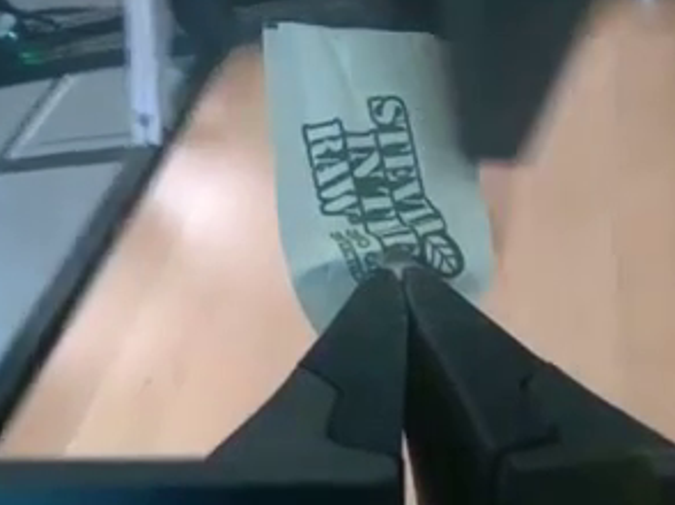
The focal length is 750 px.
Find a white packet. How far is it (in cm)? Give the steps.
Location: (382, 205)
Edge pixels: (276, 182), (458, 145)
Size in pixels = √((458 − 276)² + (182 − 145)²) = 186 px
Real size ≈ 3.1 cm
Distance = focal length × real size ÷ size in pixels = 750 × 3.1 ÷ 186 = 12.5 cm
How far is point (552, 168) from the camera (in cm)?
35.6
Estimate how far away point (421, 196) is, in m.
0.117
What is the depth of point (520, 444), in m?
0.061
